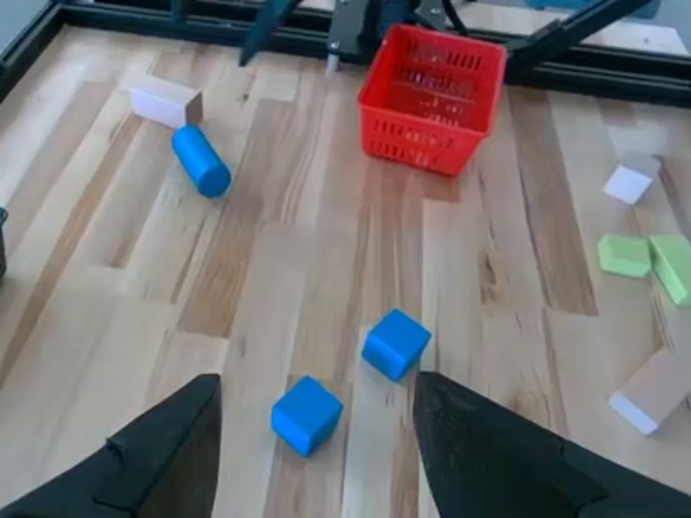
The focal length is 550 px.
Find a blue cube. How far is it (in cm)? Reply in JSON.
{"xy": [307, 411], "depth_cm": 31.5}
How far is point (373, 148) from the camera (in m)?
0.491
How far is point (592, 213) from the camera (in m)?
0.471
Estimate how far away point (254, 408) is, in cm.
34.8
